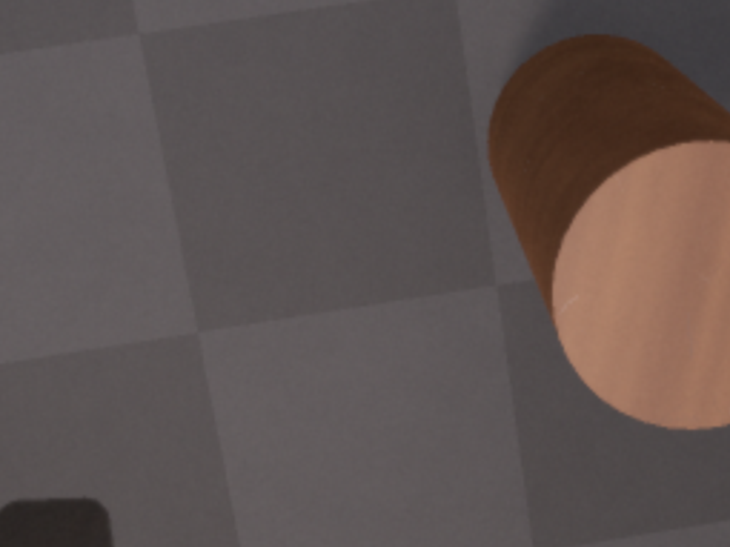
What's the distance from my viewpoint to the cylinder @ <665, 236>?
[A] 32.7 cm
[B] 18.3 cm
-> B
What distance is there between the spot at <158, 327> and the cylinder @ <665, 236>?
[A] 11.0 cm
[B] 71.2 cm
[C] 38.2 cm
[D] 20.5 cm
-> A
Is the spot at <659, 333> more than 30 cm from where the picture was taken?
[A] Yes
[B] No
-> B
